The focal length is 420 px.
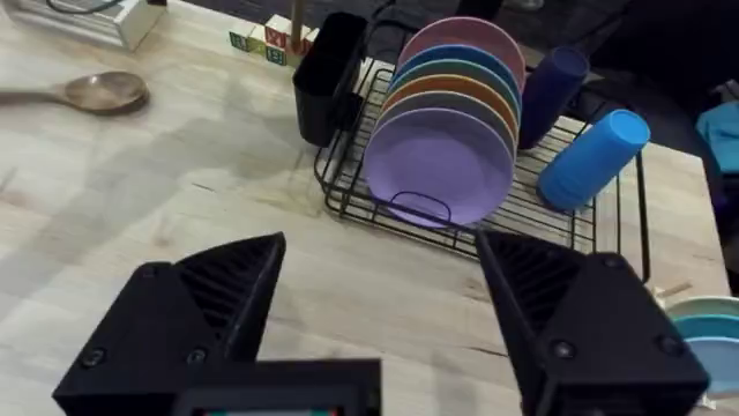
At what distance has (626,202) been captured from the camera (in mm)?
638

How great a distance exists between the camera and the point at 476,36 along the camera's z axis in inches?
21.43

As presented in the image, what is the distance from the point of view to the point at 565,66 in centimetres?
52.1

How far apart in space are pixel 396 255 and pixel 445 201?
93mm

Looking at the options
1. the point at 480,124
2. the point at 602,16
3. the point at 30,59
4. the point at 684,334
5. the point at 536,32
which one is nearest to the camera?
the point at 480,124

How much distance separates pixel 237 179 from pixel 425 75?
0.272 metres

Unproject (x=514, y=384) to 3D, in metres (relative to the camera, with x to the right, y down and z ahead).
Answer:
(0.159, 0.208, 0.480)

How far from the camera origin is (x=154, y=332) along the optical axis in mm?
127

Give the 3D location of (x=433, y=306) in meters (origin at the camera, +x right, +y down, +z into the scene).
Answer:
(0.071, 0.127, 0.510)

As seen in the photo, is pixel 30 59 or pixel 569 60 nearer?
pixel 569 60

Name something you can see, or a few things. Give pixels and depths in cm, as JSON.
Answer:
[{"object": "light blue cup", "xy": [589, 156], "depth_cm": 51.6}, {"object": "black utensil cup", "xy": [323, 75], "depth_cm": 55.5}, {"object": "dark blue cup", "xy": [554, 80], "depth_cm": 53.0}, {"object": "rack", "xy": [345, 208], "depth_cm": 55.1}, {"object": "spoon", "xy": [104, 89], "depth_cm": 57.6}]

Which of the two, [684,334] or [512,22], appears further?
[512,22]

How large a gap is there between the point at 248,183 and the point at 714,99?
2.133 m

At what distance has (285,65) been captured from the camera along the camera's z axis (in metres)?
0.661

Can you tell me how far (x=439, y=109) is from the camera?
44.3 cm

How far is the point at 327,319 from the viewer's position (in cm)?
48.2

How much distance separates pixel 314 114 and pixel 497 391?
1.244 feet

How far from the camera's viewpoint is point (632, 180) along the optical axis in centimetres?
66.2
